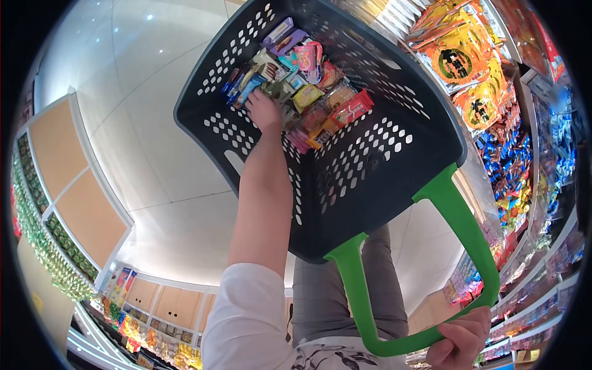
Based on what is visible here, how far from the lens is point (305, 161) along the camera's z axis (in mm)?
631

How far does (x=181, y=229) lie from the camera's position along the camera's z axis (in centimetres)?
127.5

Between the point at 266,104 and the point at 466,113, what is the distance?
1.576ft

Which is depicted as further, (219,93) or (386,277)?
(386,277)

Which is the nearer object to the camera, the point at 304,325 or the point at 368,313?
the point at 368,313

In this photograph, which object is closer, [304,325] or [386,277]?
[304,325]

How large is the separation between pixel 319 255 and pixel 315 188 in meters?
0.21

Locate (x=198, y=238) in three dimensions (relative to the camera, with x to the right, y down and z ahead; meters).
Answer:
(-0.837, 0.398, 1.317)

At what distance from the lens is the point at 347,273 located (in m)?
0.30

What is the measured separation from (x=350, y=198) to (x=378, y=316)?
1.269 feet

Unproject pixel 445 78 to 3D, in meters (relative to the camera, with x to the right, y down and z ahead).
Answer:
(0.270, -0.207, 0.235)

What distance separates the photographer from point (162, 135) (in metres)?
0.82

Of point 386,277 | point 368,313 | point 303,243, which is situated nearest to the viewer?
point 368,313

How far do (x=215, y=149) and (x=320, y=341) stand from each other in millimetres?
503

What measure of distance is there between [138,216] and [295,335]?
1757 millimetres

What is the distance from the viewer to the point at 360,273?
0.964ft

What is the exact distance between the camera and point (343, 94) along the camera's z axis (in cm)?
53.9

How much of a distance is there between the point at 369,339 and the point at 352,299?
81 millimetres

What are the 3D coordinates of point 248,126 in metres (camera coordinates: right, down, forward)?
(-0.161, -0.183, 0.520)

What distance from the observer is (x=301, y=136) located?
0.62m

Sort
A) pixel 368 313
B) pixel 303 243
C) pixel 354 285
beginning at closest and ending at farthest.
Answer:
pixel 368 313 → pixel 354 285 → pixel 303 243

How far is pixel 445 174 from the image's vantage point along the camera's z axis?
24.3cm

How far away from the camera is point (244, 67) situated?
42.0cm
